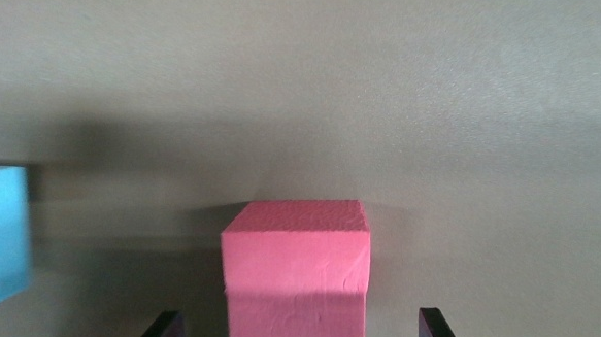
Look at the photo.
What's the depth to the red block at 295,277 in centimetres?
It's roughly 15.3 cm from the lens.
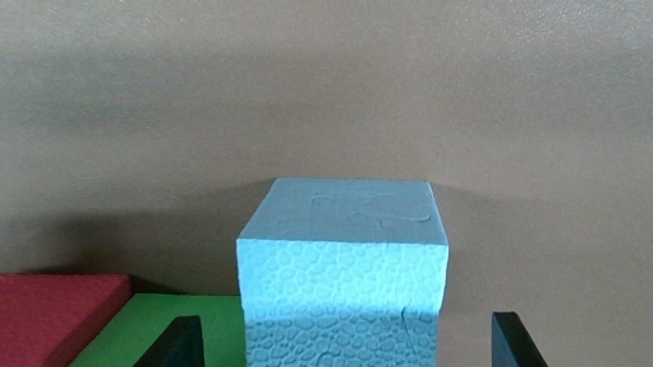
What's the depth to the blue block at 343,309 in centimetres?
It's roughly 13.8 cm from the lens.
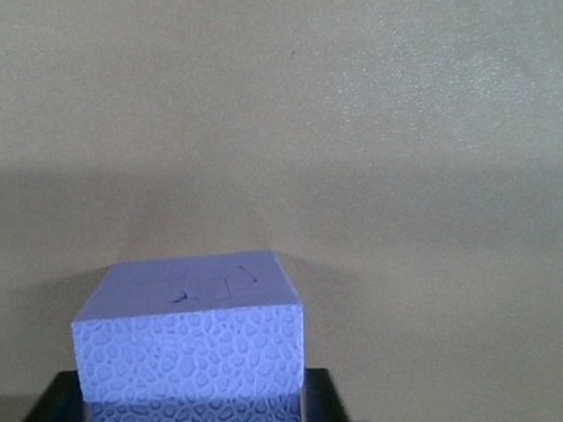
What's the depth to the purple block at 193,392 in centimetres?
It's roughly 13.3 cm from the lens.
